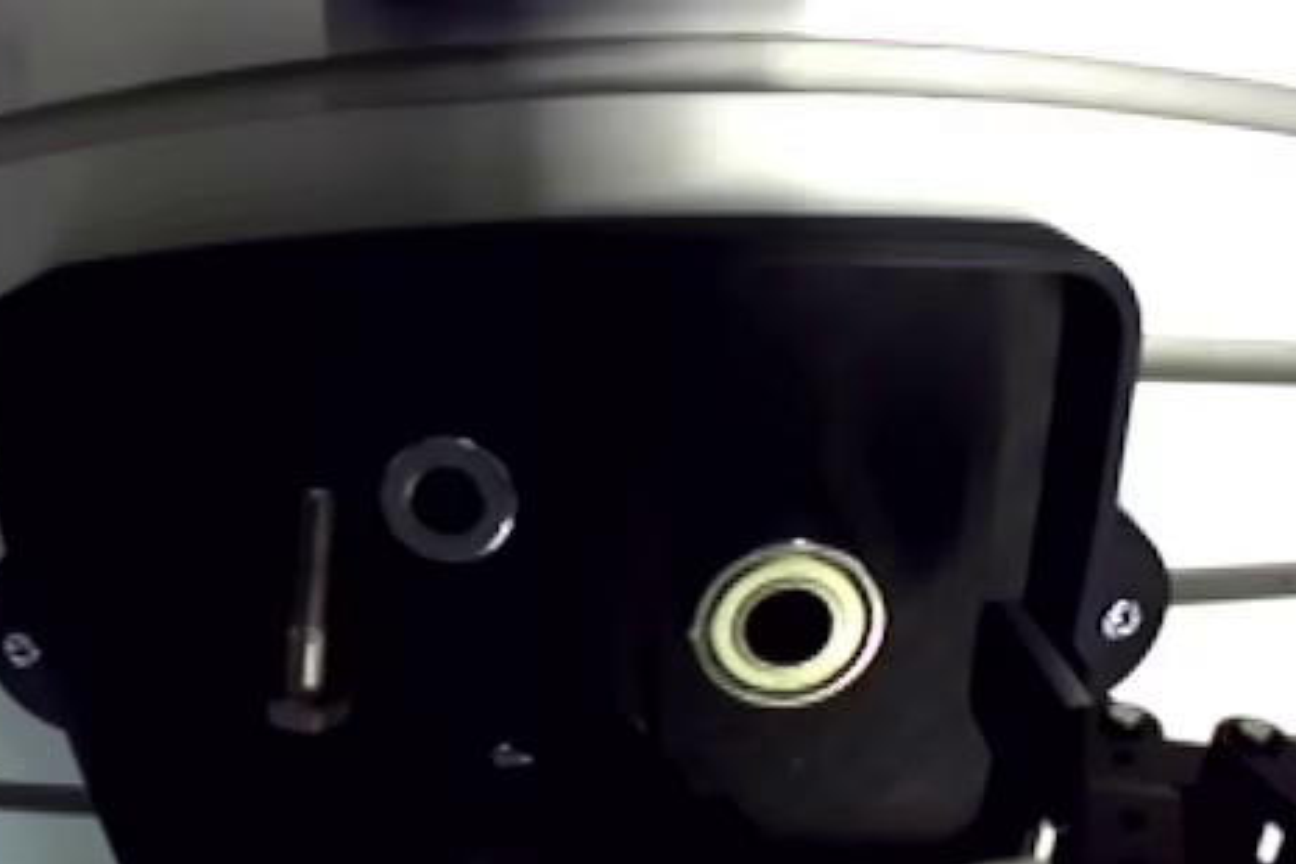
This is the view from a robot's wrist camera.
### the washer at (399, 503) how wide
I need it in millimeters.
Measured across, the washer at (399, 503) comes to 24 mm.

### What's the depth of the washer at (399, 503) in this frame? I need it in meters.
The distance between the lens and the washer at (399, 503) is 0.183 m.

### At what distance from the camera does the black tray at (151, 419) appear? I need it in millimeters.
In this image, the depth of the black tray at (151, 419) is roughly 176 mm.

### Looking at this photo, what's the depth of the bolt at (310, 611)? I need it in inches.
The distance between the lens and the bolt at (310, 611) is 7.3 in.

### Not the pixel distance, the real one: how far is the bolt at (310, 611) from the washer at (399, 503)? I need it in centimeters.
From the bolt at (310, 611) to the washer at (399, 503) it is 2.6 cm.

